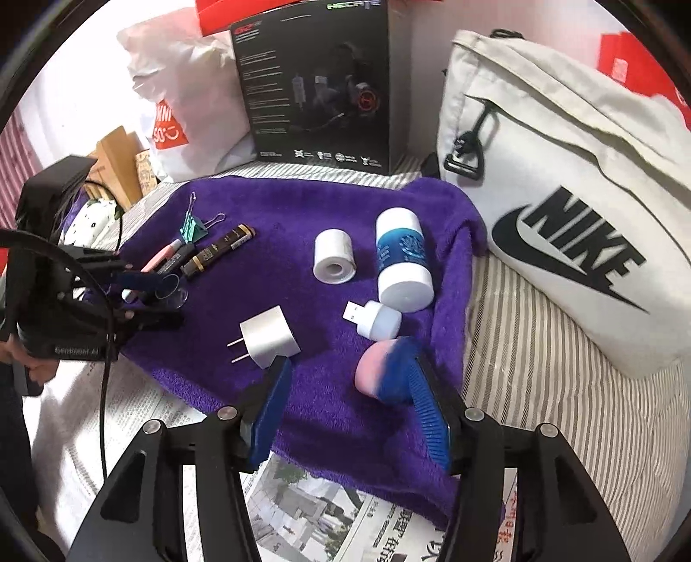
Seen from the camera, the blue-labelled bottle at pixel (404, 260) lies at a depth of 16.3 cm.
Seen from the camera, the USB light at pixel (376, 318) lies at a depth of 15.4 cm.
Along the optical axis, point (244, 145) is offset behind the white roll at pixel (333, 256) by 16.1 cm.
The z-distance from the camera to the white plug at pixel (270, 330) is 15.0 cm.
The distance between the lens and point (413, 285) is 15.7 cm.
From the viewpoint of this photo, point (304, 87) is 24.2 cm away.
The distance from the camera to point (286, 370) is 10.5 cm.
